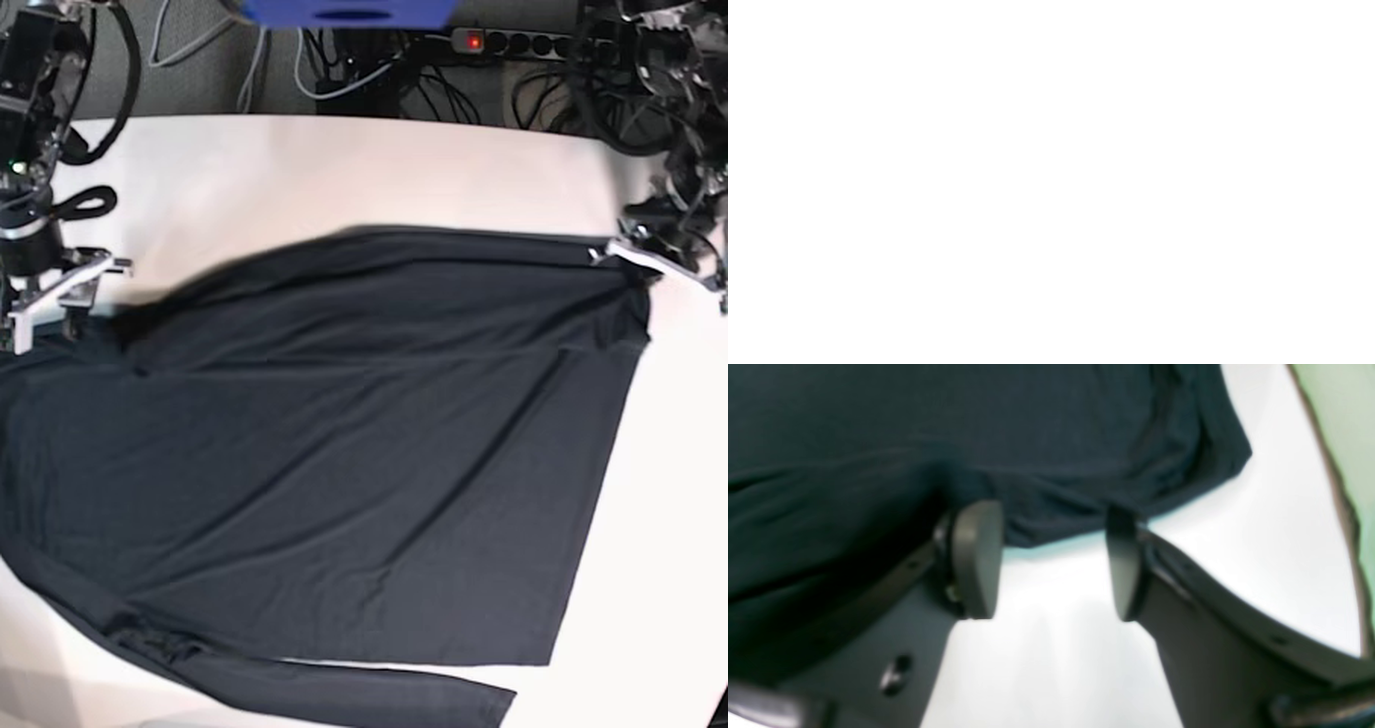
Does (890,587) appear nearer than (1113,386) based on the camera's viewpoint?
Yes

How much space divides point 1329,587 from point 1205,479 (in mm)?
117

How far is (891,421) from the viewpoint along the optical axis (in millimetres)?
183

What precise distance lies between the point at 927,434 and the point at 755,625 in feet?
0.454

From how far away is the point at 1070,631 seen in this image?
6.48 inches

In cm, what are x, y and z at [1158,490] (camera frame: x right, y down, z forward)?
(7.2, -3.8, 18.7)

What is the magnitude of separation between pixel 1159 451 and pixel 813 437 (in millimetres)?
227

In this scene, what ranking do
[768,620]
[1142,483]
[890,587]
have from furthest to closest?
[1142,483], [768,620], [890,587]

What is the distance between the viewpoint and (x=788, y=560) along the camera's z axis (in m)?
0.136

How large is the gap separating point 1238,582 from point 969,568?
0.181m

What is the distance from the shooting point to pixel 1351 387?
243 mm

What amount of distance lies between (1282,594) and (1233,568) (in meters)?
0.038

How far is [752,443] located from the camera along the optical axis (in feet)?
0.555

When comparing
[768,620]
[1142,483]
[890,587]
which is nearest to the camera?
[890,587]

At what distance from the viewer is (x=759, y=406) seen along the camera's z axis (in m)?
0.175

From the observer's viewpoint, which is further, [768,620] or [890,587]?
[768,620]

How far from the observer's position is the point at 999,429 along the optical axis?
19.1 centimetres

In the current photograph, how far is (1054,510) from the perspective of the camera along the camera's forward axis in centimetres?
17.9

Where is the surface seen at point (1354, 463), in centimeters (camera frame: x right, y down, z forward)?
(24.4, -6.8, 22.0)

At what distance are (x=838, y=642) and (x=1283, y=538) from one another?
253mm

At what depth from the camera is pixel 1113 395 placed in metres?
0.209

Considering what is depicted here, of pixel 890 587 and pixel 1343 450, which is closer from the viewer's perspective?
pixel 890 587

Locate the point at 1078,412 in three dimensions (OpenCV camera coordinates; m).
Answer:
(0.019, -0.098, 0.202)
